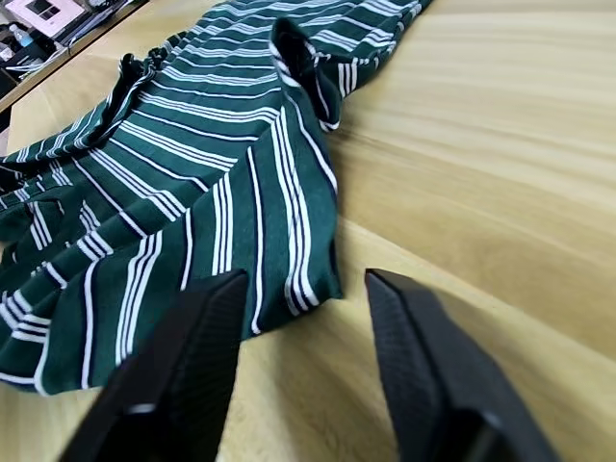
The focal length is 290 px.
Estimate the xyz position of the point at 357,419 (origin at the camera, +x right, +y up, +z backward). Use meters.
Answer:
(0.015, -0.053, -0.090)

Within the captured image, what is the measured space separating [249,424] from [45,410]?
11.4cm

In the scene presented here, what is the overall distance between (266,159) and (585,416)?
0.151 m

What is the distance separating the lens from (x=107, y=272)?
0.489 ft

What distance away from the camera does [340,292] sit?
0.365ft

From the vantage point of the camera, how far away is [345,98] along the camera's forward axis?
173 millimetres

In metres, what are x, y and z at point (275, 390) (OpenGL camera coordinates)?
(-0.012, -0.051, -0.104)

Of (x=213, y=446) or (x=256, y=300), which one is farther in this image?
(x=256, y=300)

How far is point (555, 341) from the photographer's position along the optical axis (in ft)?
0.269

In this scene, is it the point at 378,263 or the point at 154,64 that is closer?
the point at 378,263

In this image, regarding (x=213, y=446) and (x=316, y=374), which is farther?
(x=316, y=374)

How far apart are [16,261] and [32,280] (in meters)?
0.068

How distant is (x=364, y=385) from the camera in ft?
0.309

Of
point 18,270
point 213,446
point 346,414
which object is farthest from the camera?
point 18,270

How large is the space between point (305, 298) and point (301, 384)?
0.030m

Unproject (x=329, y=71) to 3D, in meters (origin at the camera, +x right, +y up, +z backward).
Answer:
(0.012, 0.097, -0.161)

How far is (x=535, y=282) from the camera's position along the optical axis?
0.091 m

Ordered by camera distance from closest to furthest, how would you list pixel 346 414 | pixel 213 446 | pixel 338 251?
pixel 213 446
pixel 346 414
pixel 338 251

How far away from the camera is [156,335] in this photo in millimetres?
62

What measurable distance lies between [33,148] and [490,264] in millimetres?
434

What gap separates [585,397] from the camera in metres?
0.074

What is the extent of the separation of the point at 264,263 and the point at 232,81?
183 mm

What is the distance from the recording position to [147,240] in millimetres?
157
